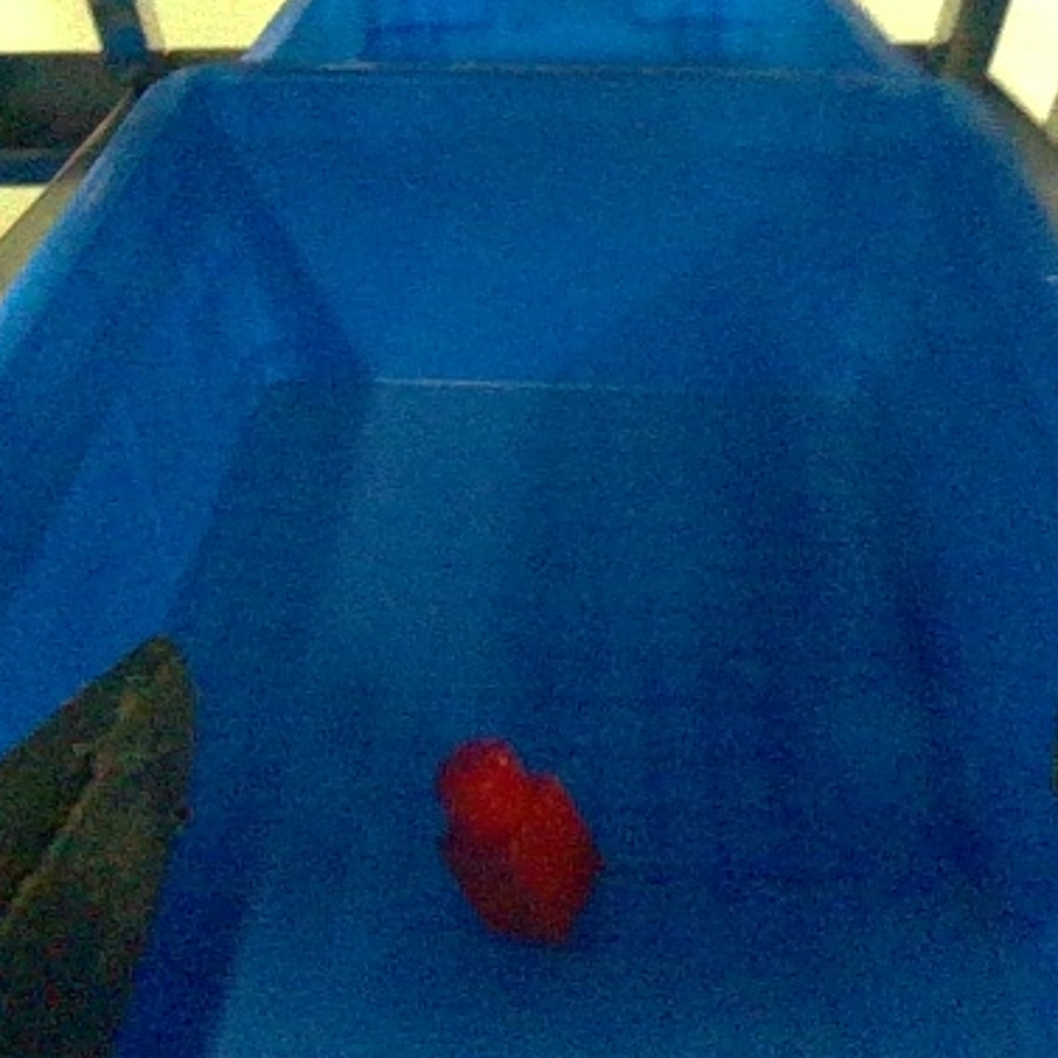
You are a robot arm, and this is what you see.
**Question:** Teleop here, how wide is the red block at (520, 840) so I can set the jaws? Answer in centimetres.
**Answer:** My estimate is 4.0 cm.

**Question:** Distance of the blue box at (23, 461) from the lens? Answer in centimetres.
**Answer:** Depth: 31.9 cm.

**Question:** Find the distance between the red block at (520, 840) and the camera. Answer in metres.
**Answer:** Estimated at 0.317 m.

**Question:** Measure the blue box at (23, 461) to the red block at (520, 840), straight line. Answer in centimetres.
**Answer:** My estimate is 17.6 cm.

